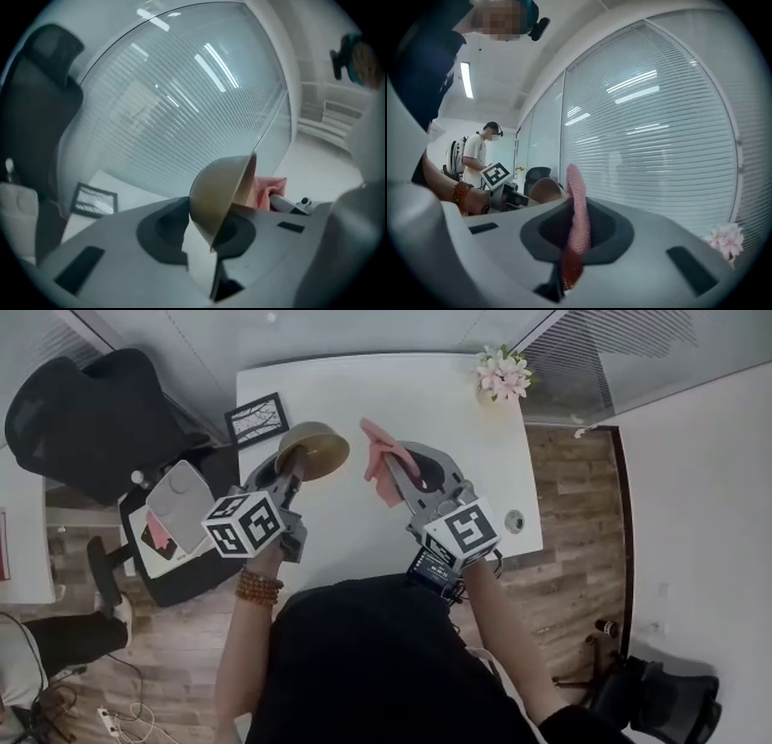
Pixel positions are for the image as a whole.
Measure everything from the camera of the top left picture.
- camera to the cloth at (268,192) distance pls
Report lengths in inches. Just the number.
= 5.2
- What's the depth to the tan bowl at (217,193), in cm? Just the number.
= 7.4
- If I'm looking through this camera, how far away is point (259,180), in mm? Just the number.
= 141
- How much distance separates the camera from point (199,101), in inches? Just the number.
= 15.3
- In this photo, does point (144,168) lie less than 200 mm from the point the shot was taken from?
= no
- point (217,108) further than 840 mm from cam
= no
